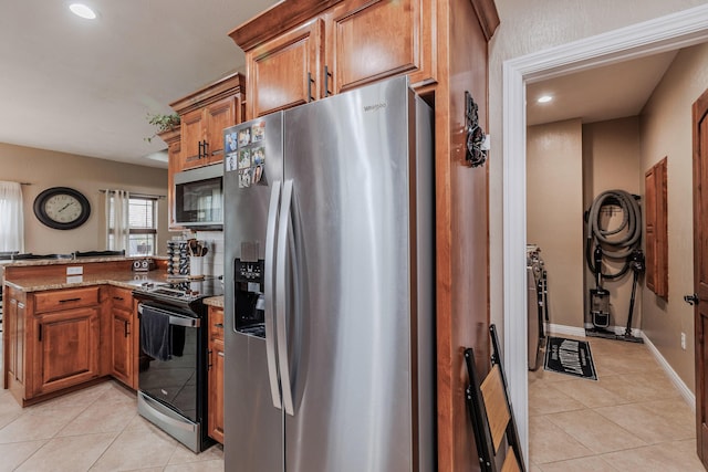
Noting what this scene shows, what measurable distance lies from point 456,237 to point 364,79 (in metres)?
0.76

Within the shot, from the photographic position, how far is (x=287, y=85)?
5.34 feet

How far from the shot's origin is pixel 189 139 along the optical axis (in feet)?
8.86

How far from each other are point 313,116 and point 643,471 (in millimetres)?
2569

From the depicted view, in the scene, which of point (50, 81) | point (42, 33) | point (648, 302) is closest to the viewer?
point (42, 33)

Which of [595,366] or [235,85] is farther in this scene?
[595,366]

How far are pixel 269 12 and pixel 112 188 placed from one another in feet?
22.1

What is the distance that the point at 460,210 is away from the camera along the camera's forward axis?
1.25 meters

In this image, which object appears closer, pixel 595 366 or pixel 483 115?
pixel 483 115

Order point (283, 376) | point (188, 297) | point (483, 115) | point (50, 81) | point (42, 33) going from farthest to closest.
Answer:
point (50, 81), point (42, 33), point (188, 297), point (483, 115), point (283, 376)

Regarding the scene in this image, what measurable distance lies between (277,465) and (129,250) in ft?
23.5

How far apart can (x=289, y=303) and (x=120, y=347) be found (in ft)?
7.90

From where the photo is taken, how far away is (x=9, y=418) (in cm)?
241

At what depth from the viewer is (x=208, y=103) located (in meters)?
2.52

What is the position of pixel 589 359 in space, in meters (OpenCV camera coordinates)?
(2.44, 1.29, 3.45)

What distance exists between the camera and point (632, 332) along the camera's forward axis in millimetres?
4152

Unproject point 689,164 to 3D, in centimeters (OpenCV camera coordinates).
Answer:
(256, -55, 253)

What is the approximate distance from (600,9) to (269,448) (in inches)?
95.3

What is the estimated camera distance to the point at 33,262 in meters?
3.02

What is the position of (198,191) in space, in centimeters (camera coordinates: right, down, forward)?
(-119, -34, 253)

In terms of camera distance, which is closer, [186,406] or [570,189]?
[186,406]

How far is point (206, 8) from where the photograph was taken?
211cm

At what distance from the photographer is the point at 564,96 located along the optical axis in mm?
3660
